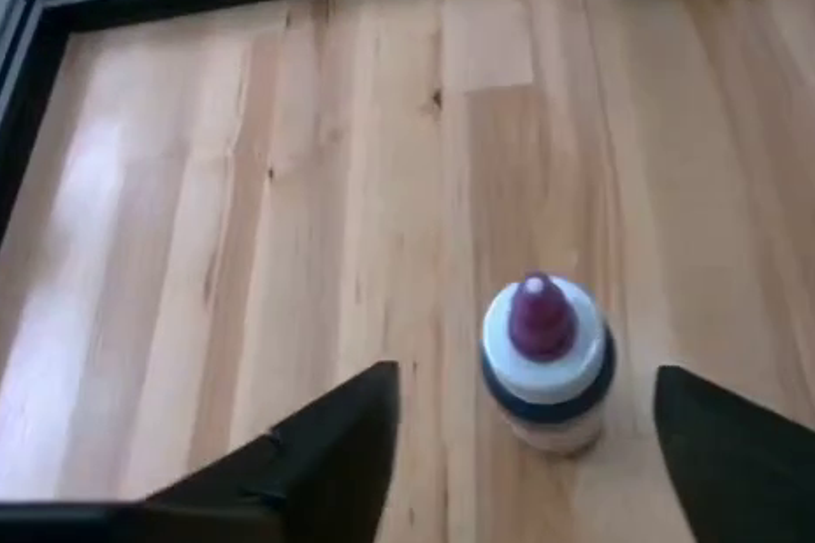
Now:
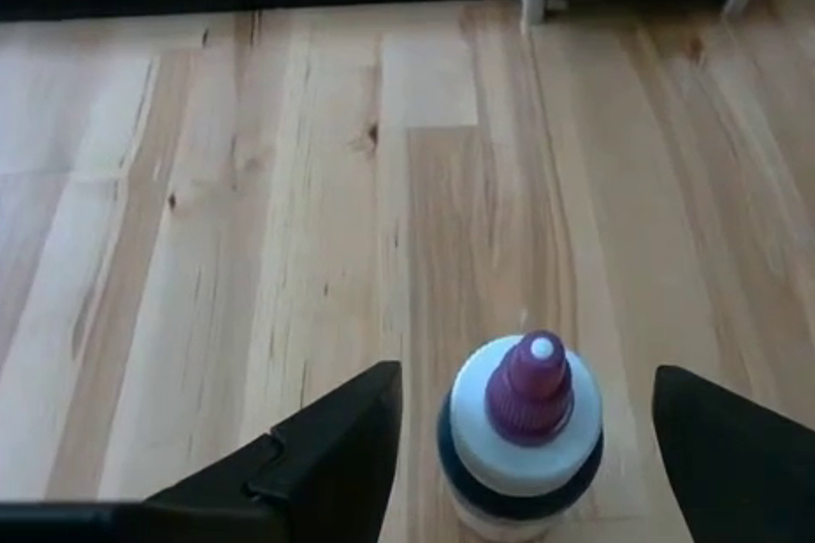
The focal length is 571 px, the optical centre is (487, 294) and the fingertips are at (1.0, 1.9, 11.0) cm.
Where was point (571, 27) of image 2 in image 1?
out of view
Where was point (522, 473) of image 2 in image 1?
[543, 384]
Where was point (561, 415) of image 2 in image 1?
[564, 337]
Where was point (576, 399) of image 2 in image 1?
[580, 323]
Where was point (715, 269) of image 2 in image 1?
[761, 208]
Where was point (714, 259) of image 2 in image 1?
[760, 197]
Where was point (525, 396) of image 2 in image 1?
[533, 324]
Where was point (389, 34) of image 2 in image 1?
out of view
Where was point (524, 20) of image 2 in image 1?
out of view
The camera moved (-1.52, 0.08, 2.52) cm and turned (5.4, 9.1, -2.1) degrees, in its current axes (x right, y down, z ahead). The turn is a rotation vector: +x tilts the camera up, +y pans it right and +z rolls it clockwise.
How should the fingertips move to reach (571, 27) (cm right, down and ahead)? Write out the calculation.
Match in image 1: out of view, so can't triangulate
Depth ≈ 28.8 cm
Right of the camera = (x - centre x) × depth / focal length = (571 - 487) × 28.8 / 571 = 4.2 cm
Down from the camera = (y - centre y) × depth / focal length = (27 - 294) × 28.8 / 571 = -13.5 cm
Offset = (right, down, depth) - fingertips = (4.2, -13.5, 28.8) - (1.0, 1.9, 11.0) = (3.2, -15.4, 17.8) cm
Is that point where the fingertips would close? no
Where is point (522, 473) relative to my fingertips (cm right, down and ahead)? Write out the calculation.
Match in image 1: (543, 384)
Lens distortion: small
Without the rotation = (543, 384) rotated by (-5.4, -9.1, 2.1) degrees = (448, 440)
Parallax in x = 448 - 522 = -74 px
Pixels from centre = 448 - 487 = -39 px
Depth = (focal length × move right - pixels from centre × move ahead) / parallax = (571 × (-1.52) - (-39) × 2.52) / (-74) = (-867.92 - (-98.28)) / (-74) = -769.64 / (-74) = 10.4 cm
Right of the camera = (x - centre x) × depth / focal length = (522 - 487) × 10.4 / 571 = 0.6 cm
Down from the camera = (y - centre y) × depth / focal length = (473 - 294) × 10.4 / 571 = 3.3 cm
Offset = (right, down, depth) - fingertips = (0.6, 3.3, 10.4) - (1.0, 1.9, 11.0) = (-0.4, 1.4, -0.6) cm
Is that point where the fingertips would close? maybe
